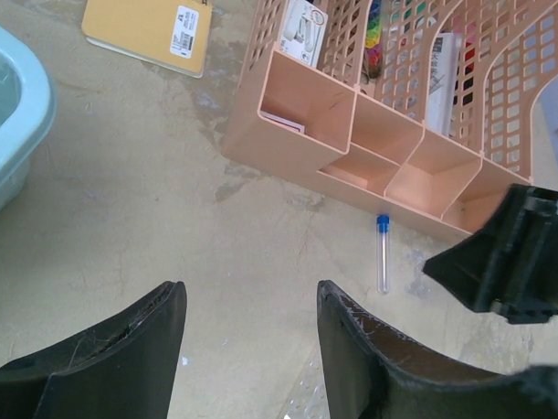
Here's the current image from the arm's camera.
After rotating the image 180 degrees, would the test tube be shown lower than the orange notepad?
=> no
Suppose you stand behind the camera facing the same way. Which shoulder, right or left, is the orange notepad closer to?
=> left
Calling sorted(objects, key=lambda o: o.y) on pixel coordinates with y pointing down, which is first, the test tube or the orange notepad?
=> the orange notepad
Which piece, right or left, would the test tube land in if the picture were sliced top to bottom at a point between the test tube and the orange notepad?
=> right
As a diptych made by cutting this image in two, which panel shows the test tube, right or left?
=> right
